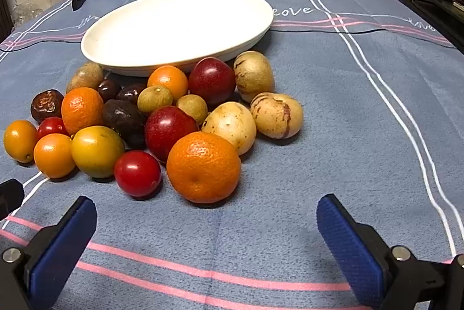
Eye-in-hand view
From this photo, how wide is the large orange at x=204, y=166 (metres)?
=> About 0.043 m.
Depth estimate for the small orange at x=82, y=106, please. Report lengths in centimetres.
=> About 20.2 cm.
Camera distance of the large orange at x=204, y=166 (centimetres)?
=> Around 14.7 cm.
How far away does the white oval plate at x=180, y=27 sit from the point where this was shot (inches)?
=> I'd estimate 14.6 in.
